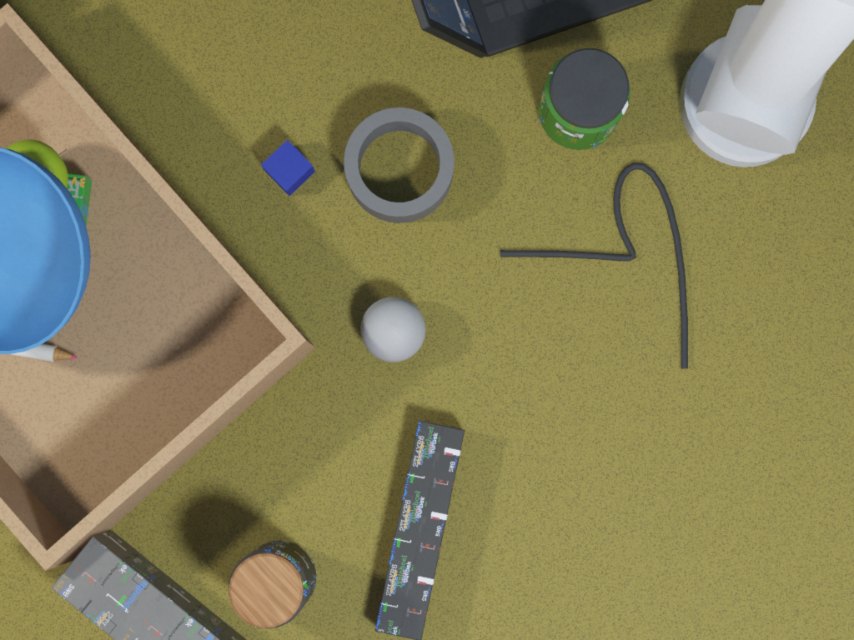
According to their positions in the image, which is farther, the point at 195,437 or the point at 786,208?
the point at 786,208

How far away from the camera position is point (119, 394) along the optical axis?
5.050 ft

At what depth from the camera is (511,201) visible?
155.5 centimetres

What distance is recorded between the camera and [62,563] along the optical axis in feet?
4.84

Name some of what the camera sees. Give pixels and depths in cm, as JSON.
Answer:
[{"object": "jar", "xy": [272, 584], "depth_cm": 138.9}]

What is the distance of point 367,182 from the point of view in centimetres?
155.6

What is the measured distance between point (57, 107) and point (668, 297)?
0.61m

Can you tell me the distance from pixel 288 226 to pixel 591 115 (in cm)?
31.0

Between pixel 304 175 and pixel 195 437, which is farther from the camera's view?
pixel 304 175

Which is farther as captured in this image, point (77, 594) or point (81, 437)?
point (81, 437)

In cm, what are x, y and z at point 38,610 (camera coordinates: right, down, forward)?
(-36.3, 27.2, 152.8)

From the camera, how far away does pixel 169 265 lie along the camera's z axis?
5.078 feet

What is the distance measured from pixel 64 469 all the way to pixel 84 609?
0.15 meters

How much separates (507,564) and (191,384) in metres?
0.34

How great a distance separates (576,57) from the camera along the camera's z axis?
145.2 centimetres

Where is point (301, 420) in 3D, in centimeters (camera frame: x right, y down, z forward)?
(-11.8, 9.5, 154.1)

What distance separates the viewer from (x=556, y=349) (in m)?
1.54

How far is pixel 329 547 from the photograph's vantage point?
1.53 meters
